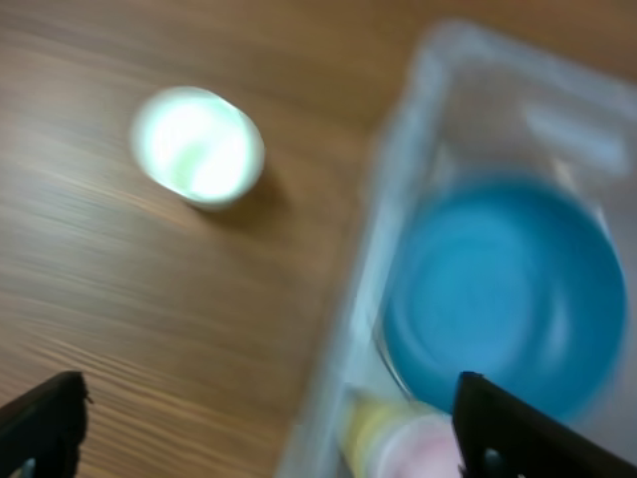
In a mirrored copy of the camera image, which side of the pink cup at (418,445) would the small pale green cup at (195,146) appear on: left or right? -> Right
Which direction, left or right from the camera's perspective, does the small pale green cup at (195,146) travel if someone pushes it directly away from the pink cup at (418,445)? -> Left
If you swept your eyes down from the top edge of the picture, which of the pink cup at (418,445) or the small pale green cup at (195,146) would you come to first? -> The small pale green cup
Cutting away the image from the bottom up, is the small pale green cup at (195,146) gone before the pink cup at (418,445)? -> No
